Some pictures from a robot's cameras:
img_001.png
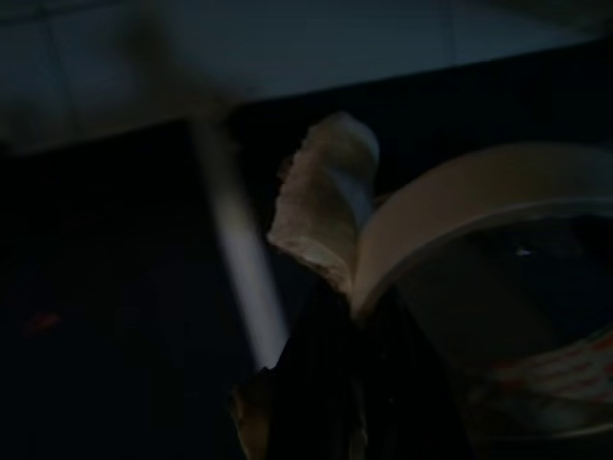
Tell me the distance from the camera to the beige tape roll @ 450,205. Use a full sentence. From the lens, the beige tape roll @ 450,205 is about 7.2 cm away.
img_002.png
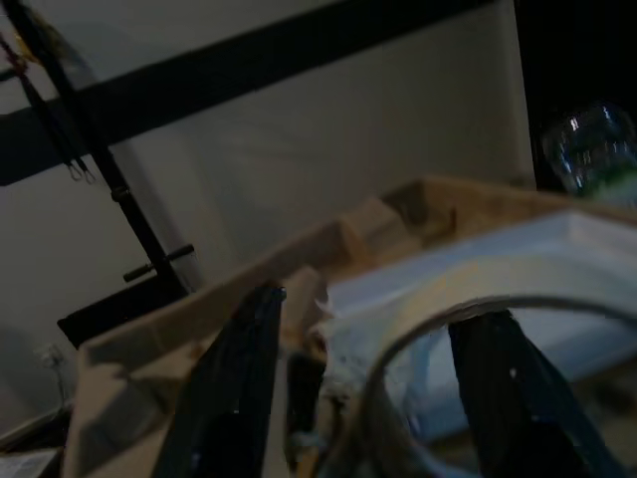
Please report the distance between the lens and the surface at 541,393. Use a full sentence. Looking through the camera, the surface at 541,393 is about 6.9 cm away.
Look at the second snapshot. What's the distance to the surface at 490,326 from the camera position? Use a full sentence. The camera is separated from the surface at 490,326 by 7.9 cm.
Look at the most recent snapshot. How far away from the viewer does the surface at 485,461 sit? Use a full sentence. In camera coordinates, the surface at 485,461 has a depth of 7.6 cm.
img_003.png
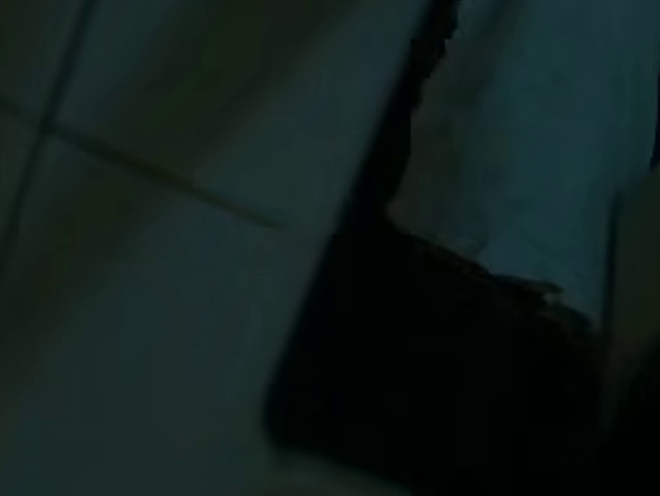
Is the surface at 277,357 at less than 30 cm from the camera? no
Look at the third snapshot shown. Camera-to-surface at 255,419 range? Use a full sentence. Relative to the camera, the surface at 255,419 sits at a depth of 71.6 cm.
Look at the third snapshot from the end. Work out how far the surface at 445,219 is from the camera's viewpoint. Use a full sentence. The picture puts the surface at 445,219 at a depth of 7.1 cm.
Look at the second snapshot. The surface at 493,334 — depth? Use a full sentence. The estimated depth of the surface at 493,334 from the camera is 7.9 cm.
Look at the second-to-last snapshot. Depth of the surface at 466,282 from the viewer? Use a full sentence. The estimated depth of the surface at 466,282 from the camera is 8.7 cm.
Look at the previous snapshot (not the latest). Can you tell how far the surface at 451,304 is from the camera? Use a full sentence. The z-distance from the camera to the surface at 451,304 is 8.5 cm.
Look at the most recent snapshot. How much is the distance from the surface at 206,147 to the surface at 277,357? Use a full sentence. Going straight from the surface at 206,147 to the surface at 277,357 covers 15.2 cm.
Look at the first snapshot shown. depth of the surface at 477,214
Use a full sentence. Measured from the camera, the surface at 477,214 is 6.8 cm away.
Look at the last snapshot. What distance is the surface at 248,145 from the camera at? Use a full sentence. Looking through the camera, the surface at 248,145 is about 66.6 cm away.
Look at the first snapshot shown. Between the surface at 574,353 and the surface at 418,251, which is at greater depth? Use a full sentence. Between the surface at 574,353 and the surface at 418,251, the one lying at greater depth is the surface at 574,353.
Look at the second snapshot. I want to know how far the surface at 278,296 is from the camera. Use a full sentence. The z-distance from the camera to the surface at 278,296 is 9.7 cm.
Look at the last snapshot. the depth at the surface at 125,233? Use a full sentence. The z-distance from the camera to the surface at 125,233 is 69.2 cm.
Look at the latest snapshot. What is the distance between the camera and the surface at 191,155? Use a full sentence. In camera coordinates, the surface at 191,155 has a depth of 67.2 cm.
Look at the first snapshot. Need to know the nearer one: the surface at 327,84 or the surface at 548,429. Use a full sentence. Of the two, the surface at 327,84 and the surface at 548,429, the one nearest the camera is the surface at 548,429.
